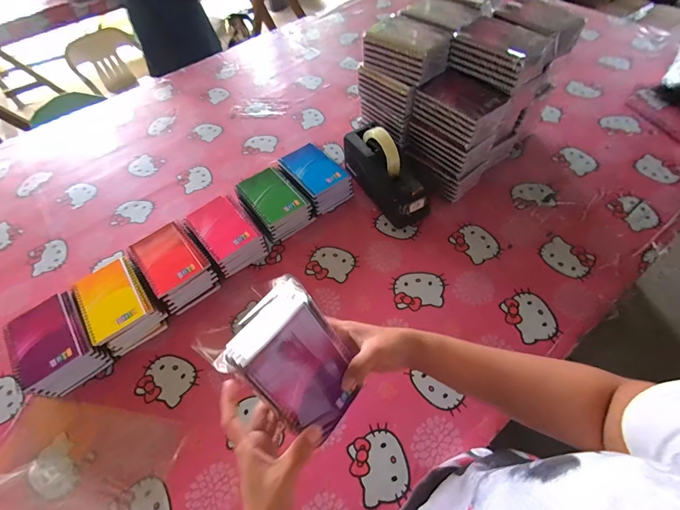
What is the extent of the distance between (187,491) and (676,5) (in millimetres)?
2777

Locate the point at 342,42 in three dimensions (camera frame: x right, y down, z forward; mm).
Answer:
(8, -656, 1050)

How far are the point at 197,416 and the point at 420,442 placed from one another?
1.023 ft

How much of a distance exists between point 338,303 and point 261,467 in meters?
0.287

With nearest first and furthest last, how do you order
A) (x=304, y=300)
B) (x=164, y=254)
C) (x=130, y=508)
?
(x=304, y=300), (x=130, y=508), (x=164, y=254)

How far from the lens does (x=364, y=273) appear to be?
58.9 centimetres

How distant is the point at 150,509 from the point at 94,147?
81.0 centimetres

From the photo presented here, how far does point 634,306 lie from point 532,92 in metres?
1.264

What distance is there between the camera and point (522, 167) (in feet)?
2.373

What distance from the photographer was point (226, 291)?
58.3 centimetres

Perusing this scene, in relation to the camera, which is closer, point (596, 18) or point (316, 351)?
point (316, 351)

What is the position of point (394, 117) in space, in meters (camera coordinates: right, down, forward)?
(0.104, -0.265, 0.653)

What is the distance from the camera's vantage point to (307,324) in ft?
1.089

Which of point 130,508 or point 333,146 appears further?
point 333,146

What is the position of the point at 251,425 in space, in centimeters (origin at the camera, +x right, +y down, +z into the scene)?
(-9.4, 18.1, 35.0)

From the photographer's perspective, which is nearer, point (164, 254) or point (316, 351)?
point (316, 351)

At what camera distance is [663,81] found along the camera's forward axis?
0.820 metres

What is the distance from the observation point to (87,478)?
43.6cm

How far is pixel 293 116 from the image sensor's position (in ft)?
2.804

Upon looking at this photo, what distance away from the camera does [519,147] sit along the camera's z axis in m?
0.734

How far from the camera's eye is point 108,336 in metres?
0.494

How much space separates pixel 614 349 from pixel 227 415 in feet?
6.339

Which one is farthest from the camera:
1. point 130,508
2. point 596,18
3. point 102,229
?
point 596,18
